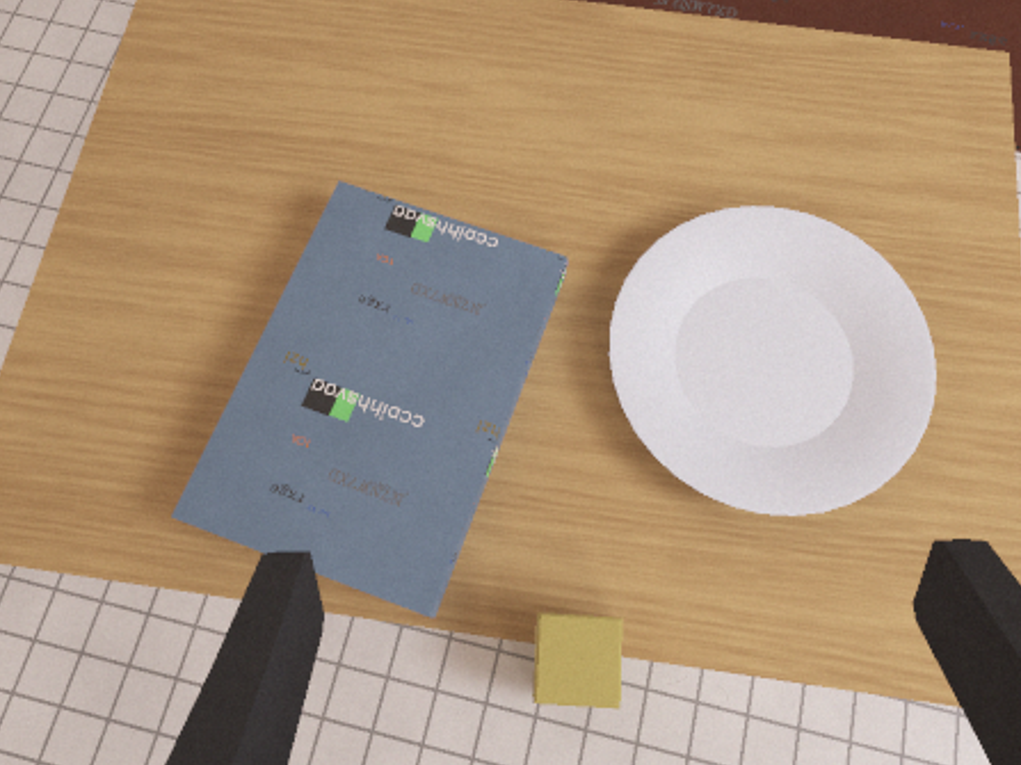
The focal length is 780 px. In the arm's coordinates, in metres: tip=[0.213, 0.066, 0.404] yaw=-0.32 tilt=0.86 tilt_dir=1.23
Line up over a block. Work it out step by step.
Block: at (579, 661)
Spot straight below the gripper: (544, 606)
Error right in the picture ≈ 0.014 m
Error up in the picture ≈ -0.024 m
Picture right, in the arm's axes = (cos(yaw), sin(yaw)) = (cos(-0.32), sin(-0.32)) = (0.949, -0.315)
Picture up, in the arm's axes = (-sin(yaw), cos(yaw)) = (0.315, 0.949)
Move = error right × picture right + error up × picture up = 0.014 × (0.949, -0.315) + (-0.024) × (0.315, 0.949) = (0.006, -0.027) m
New position = tip + move = (0.213, 0.066) + (0.006, -0.027) = (0.219, 0.039) m
Distance to move = √(0.006² + (-0.027)²) = 0.028 m
Already lined up (within 0.02 m)? 0.028 ≥ 0.02, so no
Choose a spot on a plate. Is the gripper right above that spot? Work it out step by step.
Plate: at (773, 361)
Spot straight below the gripper: (544, 606)
Error right in the picture ≈ 0.129 m
Error up in the picture ≈ 0.126 m
Picture right, in the arm's axes = (cos(yaw), sin(yaw)) = (cos(-0.32), sin(-0.32)) = (0.949, -0.315)
Picture up, in the arm's axes = (-sin(yaw), cos(yaw)) = (0.315, 0.949)
Move = error right × picture right + error up × picture up = 0.129 × (0.949, -0.315) + 0.126 × (0.315, 0.949) = (0.162, 0.079) m
New position = tip + move = (0.213, 0.066) + (0.162, 0.079) = (0.375, 0.145) m
Distance to move = √(0.162² + 0.079²) = 0.180 m
Lined up (within 0.02 m)? 0.180 ≥ 0.02, so no
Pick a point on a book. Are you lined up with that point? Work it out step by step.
Book: at (378, 398)
Spot straight below the gripper: (544, 606)
Error right in the picture ≈ -0.084 m
Error up in the picture ≈ 0.103 m
Picture right, in the arm's axes = (cos(yaw), sin(yaw)) = (cos(-0.32), sin(-0.32)) = (0.949, -0.315)
Picture up, in the arm's axes = (-sin(yaw), cos(yaw)) = (0.315, 0.949)
Move = error right × picture right + error up × picture up = -0.084 × (0.949, -0.315) + 0.103 × (0.315, 0.949) = (-0.047, 0.124) m
New position = tip + move = (0.213, 0.066) + (-0.047, 0.124) = (0.166, 0.190) m
Distance to move = √((-0.047)² + 0.124²) = 0.133 m
Lined up (within 0.02 m)? 0.133 ≥ 0.02, so no
